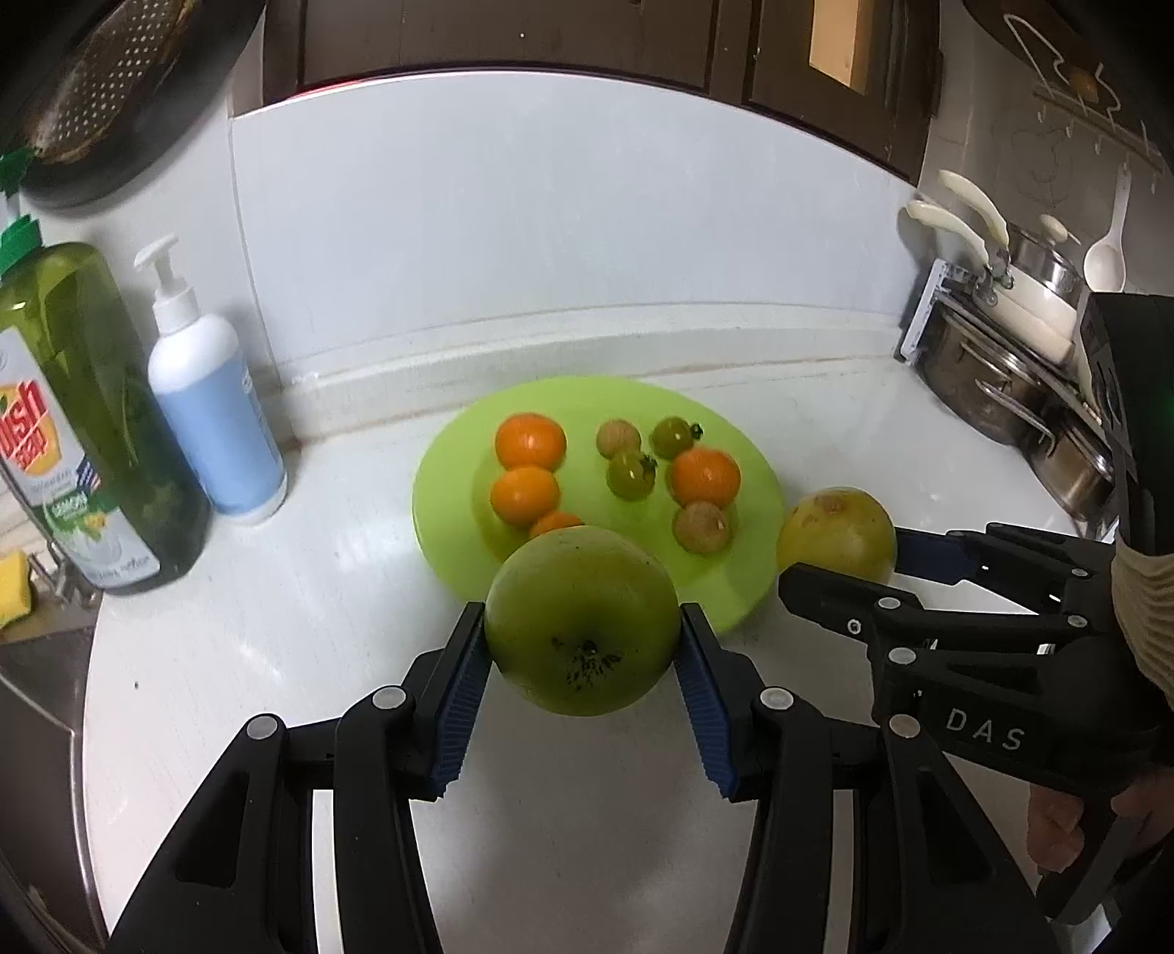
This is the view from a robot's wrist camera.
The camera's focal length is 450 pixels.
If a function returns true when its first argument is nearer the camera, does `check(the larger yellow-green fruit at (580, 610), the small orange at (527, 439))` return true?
yes
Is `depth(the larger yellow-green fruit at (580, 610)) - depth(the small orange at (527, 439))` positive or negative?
negative
